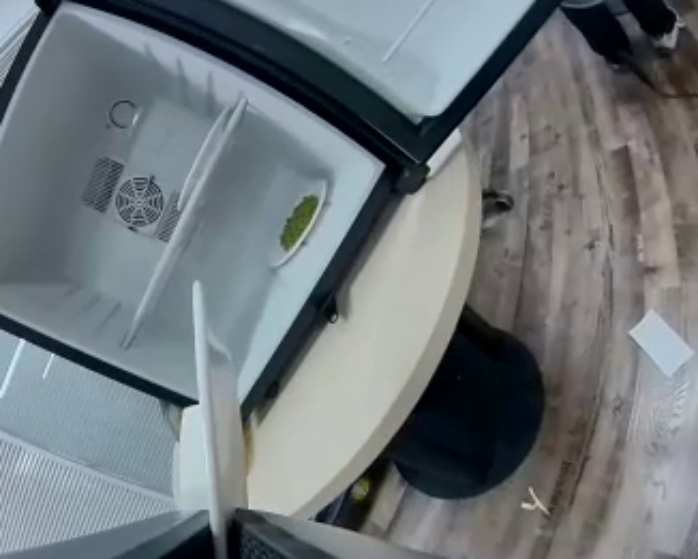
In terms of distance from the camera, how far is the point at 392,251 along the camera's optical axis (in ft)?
1.318

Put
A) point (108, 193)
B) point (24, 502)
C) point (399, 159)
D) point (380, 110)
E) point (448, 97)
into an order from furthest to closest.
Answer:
1. point (24, 502)
2. point (108, 193)
3. point (399, 159)
4. point (380, 110)
5. point (448, 97)

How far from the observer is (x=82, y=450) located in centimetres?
91.9

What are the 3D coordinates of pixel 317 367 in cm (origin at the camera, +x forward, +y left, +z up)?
(39.5, 3.5, -10.8)

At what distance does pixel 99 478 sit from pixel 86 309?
1.203 metres

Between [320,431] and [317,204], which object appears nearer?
[320,431]

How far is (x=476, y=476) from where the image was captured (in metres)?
0.834

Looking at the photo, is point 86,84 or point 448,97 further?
point 86,84

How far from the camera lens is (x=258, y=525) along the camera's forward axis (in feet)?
0.253

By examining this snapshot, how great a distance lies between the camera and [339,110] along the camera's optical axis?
1.126 feet

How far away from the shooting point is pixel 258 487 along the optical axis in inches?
13.35

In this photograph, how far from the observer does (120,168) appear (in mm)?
446

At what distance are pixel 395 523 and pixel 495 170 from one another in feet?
4.817

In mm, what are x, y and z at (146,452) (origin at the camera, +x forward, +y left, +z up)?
(1088, 862, -761)

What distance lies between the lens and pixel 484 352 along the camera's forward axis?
3.452 feet

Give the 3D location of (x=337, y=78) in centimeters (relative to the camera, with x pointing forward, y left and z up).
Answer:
(31.6, 0.0, 19.7)

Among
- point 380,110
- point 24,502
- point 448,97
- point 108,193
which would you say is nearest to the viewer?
point 448,97

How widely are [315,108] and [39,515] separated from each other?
1.787 meters

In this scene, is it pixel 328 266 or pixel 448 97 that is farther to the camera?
pixel 328 266

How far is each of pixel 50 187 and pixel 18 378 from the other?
1.142 m

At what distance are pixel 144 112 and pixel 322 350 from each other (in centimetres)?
47.0

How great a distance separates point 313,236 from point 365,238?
0.225ft

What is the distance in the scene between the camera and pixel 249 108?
1.256 ft
